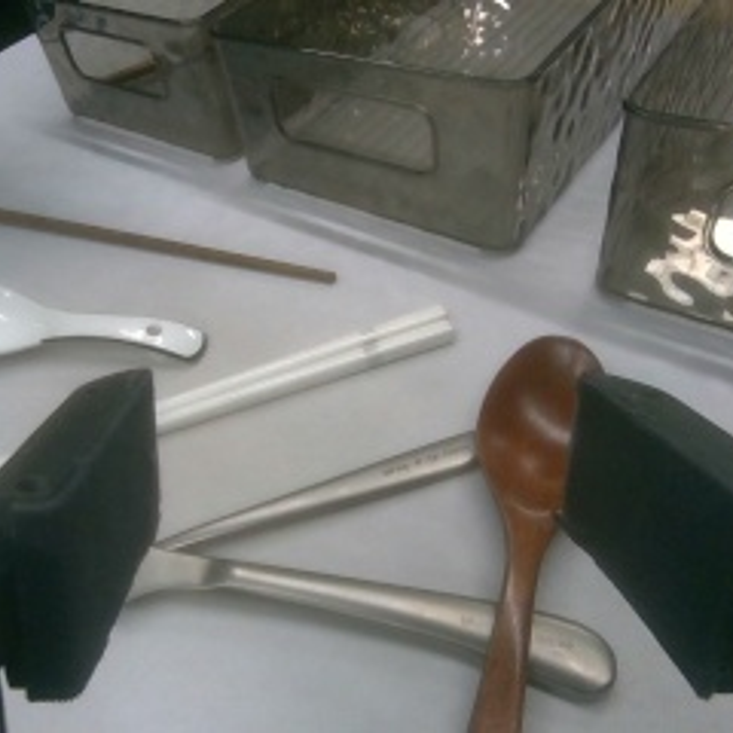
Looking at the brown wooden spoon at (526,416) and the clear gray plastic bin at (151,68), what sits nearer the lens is the brown wooden spoon.
